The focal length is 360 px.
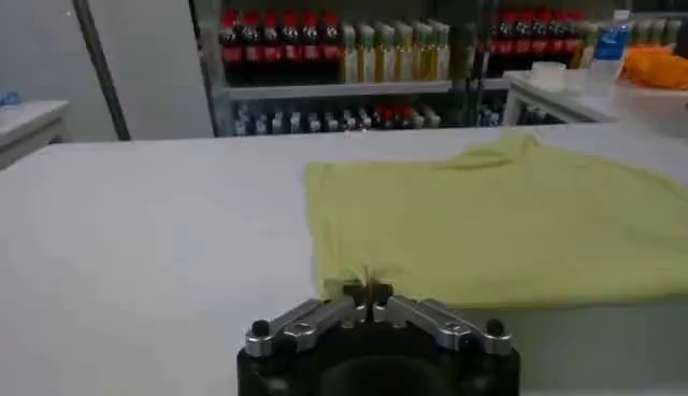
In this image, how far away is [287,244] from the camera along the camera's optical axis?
0.402m

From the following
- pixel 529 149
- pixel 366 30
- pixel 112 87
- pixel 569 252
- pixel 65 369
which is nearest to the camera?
pixel 65 369

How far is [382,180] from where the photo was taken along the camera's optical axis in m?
0.535

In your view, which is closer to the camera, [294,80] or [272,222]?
[272,222]

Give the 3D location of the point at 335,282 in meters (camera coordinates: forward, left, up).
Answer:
(0.343, 0.009, -0.077)

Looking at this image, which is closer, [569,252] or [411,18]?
[569,252]

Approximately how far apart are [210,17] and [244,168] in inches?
36.22

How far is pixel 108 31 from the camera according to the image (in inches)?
66.58

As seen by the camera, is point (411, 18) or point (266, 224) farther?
point (411, 18)

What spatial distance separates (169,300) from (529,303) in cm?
33.1

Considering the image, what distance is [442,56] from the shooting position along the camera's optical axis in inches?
53.76

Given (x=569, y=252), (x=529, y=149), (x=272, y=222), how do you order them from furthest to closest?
(x=529, y=149) > (x=272, y=222) > (x=569, y=252)

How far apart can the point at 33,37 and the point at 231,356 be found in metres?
2.147

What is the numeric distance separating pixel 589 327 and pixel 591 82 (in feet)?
3.104

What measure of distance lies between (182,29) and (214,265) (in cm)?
174.5

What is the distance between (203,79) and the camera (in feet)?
3.942

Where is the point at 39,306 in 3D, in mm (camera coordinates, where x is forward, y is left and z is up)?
(325, 282, -95)

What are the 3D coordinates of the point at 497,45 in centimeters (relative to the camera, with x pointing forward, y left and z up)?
(138.2, -59.6, 61.4)

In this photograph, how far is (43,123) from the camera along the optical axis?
0.848 metres

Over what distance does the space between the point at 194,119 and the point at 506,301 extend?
196.3 cm

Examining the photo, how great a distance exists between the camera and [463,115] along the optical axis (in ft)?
4.534

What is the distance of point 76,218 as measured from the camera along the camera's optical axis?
45.2 centimetres

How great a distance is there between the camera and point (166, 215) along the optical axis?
0.458 metres
